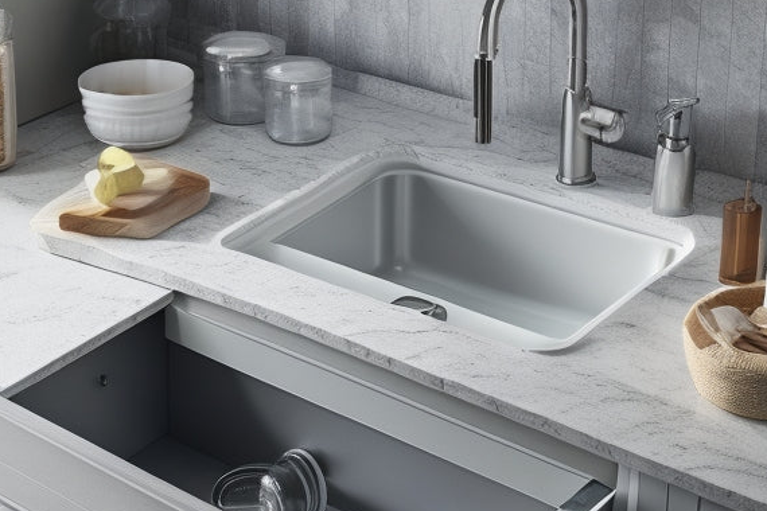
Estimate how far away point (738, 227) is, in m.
1.821
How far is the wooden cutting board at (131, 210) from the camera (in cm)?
198.5
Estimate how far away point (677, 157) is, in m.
1.941
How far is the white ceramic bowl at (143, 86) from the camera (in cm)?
229.5
